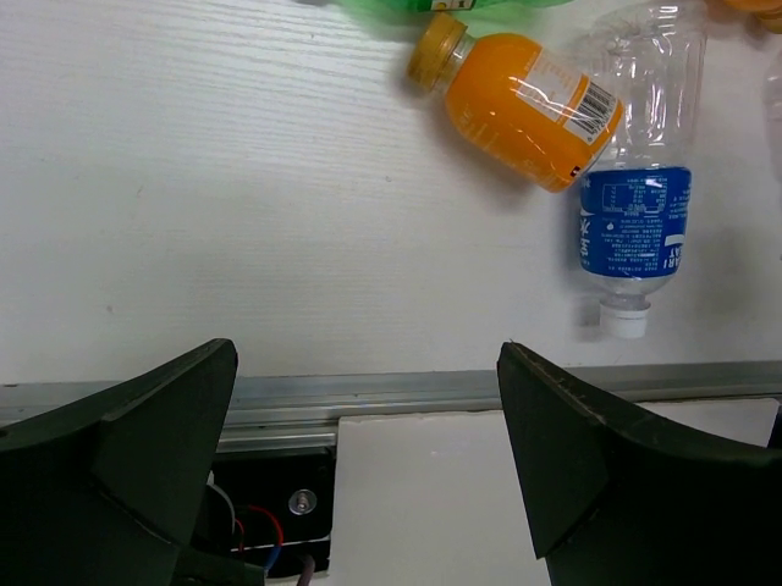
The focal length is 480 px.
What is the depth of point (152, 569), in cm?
9.9
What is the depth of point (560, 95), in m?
0.249
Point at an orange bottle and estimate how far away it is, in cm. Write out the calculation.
Position in the image: (519, 108)
Edges: (419, 38), (599, 155)
Span in pixels = √((599 - 419)² + (155 - 38)²) = 215 px
Real span ≈ 11.7 cm
Depth = focal length × real span / span in pixels = 480 × 11.7 / 215 = 26.1 cm
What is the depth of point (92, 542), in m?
0.079
